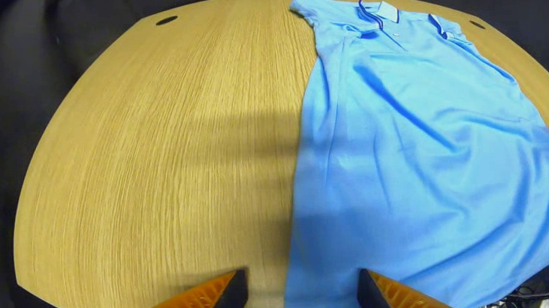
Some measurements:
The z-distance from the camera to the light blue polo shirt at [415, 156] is 7 inches.
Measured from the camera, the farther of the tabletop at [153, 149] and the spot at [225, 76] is the spot at [225, 76].
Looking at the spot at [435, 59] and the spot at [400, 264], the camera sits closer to the spot at [400, 264].
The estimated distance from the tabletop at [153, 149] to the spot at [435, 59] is 15 inches.
